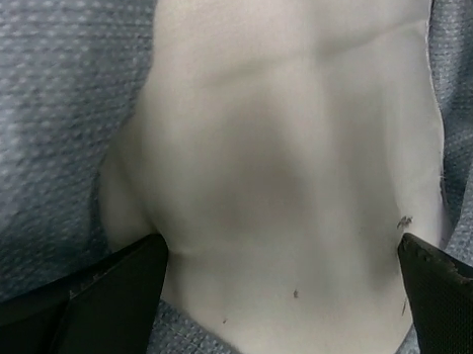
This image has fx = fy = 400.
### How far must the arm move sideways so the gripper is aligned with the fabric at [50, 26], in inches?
Should be 2.3 in to the left.

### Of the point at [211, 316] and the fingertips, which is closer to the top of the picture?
The fingertips are nearer the top of the picture than the point at [211, 316].

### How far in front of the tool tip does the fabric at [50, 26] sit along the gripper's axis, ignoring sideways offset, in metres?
About 0.012 m.

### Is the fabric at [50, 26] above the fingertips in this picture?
Yes.

